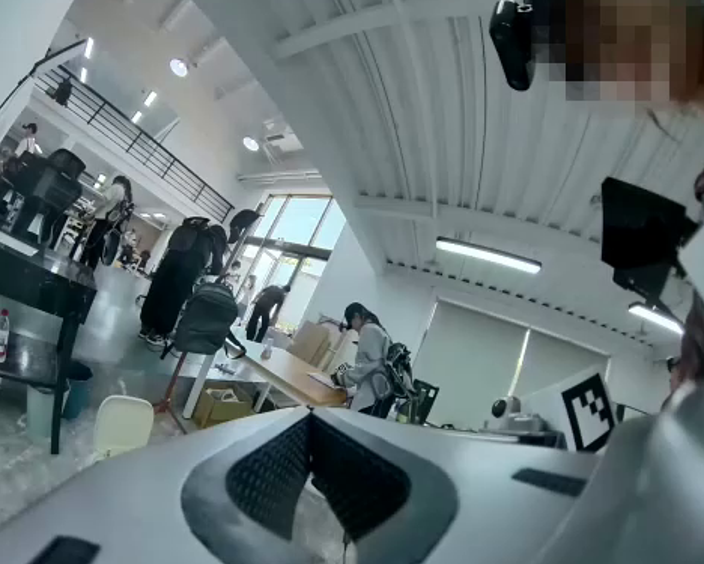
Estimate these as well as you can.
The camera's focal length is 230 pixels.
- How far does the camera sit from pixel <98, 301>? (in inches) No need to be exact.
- I'd estimate 62 inches.
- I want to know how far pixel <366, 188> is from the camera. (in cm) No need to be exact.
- Looks like 275 centimeters.
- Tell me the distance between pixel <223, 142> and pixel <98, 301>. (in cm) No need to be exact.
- Roughly 607 centimeters in a straight line.
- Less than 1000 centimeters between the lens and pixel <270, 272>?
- yes
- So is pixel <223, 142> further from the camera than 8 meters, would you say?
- no
